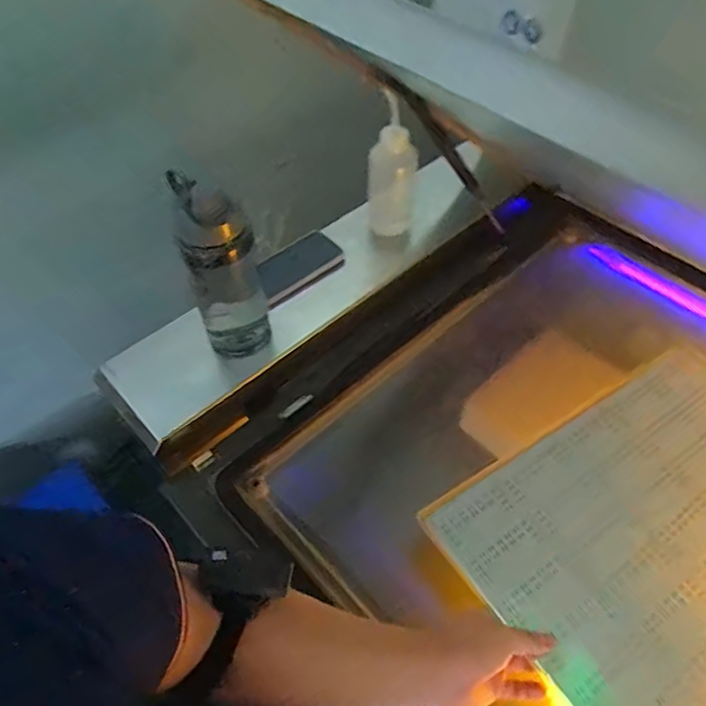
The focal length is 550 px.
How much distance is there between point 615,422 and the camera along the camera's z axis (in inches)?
28.02

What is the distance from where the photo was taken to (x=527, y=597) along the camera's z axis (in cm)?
55.8

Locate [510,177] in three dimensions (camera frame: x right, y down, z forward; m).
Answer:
(0.263, -0.294, 0.929)

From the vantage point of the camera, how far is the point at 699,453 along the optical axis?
0.69 metres

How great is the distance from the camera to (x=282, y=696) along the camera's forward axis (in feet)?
1.56

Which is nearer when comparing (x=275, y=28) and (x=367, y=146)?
(x=275, y=28)

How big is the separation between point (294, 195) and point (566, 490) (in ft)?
1.85

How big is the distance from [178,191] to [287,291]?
9.33 inches

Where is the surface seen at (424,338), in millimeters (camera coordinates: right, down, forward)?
(106, -22, 818)

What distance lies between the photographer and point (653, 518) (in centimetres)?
62.4

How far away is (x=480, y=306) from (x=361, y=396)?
0.24 metres

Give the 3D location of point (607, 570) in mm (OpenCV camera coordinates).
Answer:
(266, 227, 580)

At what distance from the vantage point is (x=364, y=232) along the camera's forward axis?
883 mm

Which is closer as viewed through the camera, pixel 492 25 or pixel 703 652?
pixel 703 652

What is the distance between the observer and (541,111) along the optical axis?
32.68 inches

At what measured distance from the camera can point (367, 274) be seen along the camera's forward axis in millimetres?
844

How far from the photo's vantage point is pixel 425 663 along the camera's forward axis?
1.628 ft

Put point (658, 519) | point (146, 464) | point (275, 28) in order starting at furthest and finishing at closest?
point (146, 464) → point (658, 519) → point (275, 28)

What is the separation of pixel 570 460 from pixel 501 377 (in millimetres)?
264

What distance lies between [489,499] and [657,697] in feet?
0.75

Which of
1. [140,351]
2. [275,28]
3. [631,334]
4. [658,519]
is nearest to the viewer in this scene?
[275,28]

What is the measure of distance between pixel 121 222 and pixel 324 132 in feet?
0.98

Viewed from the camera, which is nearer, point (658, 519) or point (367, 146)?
point (658, 519)
